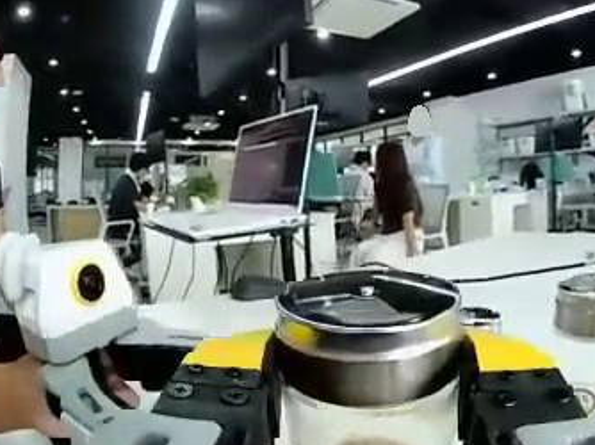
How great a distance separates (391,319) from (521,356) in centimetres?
3.7

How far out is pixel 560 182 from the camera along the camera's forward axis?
3.113 m

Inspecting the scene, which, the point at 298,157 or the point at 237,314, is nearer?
the point at 237,314

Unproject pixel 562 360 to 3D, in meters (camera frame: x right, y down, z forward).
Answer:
(0.134, 0.081, 0.155)

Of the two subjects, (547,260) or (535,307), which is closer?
(535,307)

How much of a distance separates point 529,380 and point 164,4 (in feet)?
11.357

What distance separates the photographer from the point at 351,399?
8.8cm

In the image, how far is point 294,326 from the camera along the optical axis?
0.094 metres

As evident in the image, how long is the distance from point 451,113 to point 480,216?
329.1 cm

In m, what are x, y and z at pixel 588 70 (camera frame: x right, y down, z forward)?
(4.058, -2.068, 3.809)

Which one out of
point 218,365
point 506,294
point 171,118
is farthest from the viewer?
point 171,118

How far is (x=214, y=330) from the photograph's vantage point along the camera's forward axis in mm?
483

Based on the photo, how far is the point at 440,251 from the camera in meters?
0.907

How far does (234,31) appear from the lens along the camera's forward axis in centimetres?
85.5

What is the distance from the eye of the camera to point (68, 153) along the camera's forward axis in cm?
582.6

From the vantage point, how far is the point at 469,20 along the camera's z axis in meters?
3.597

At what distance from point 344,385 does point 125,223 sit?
3.707m
